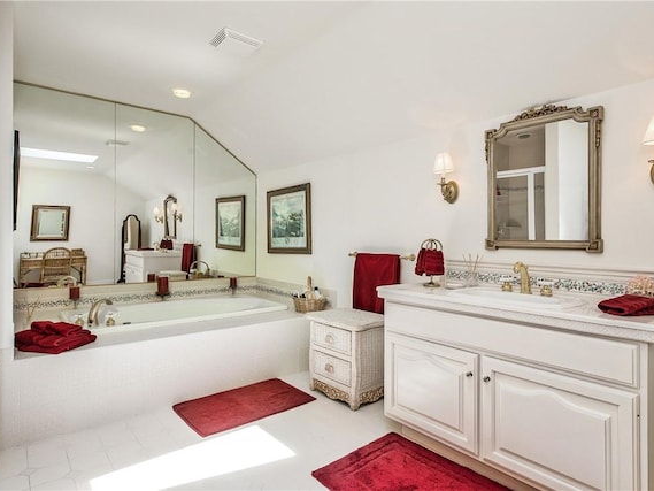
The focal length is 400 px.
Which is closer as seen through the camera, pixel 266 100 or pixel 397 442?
pixel 397 442

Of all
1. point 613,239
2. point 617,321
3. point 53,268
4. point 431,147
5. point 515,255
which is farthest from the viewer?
point 53,268

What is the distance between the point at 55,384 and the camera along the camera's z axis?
2.35 meters

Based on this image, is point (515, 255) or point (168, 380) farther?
point (168, 380)

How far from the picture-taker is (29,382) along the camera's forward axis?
2286 millimetres

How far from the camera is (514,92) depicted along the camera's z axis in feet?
7.18

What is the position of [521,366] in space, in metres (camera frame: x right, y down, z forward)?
(0.85, 0.53, 1.74)

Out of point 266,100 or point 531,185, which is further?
point 266,100

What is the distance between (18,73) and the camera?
3.00m

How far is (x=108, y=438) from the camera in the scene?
91.4 inches

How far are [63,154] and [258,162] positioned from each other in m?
1.70

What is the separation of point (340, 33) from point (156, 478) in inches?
100

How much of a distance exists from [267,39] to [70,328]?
7.11 feet

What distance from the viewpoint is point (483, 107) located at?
2.36 m

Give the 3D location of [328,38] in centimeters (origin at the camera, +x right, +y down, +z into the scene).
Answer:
(1, -124, 238)

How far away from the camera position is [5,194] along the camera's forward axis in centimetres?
216

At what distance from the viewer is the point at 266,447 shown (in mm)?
2207

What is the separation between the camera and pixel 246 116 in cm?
354

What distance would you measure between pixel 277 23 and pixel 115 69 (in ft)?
4.61

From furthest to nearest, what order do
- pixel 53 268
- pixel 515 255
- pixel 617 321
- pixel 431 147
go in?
pixel 53 268 → pixel 431 147 → pixel 515 255 → pixel 617 321

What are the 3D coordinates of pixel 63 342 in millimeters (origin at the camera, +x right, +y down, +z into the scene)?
(-1559, 573, 2385)

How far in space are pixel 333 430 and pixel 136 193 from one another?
281 cm

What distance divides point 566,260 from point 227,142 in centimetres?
328
